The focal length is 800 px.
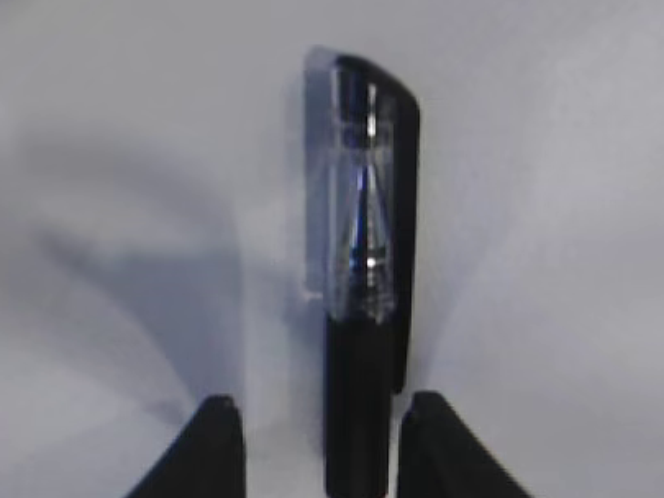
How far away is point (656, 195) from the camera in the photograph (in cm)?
12.4

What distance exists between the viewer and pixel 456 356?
129 mm

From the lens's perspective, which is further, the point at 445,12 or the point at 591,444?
the point at 591,444

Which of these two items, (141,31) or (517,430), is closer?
(141,31)

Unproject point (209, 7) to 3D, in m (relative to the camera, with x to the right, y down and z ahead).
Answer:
(-0.017, -0.033, 0.111)

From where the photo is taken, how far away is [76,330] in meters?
0.12

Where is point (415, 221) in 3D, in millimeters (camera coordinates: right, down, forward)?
(12, -4, 119)

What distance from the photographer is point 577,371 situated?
0.13 metres

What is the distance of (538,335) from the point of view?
0.13 metres

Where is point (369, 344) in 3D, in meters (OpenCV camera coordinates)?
(0.006, 0.014, 0.120)

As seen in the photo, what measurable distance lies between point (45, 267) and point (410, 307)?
0.180ft

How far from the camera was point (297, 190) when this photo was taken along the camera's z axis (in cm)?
11.9

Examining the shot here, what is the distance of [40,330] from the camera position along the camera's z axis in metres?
0.12

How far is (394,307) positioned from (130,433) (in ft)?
0.15

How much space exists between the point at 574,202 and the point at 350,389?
0.146 feet

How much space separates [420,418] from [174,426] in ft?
0.14

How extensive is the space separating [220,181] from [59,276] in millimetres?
28

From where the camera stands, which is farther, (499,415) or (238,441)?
(499,415)

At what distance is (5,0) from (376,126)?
5.3 cm

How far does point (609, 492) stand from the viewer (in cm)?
13.8

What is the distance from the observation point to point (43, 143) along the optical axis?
115 millimetres
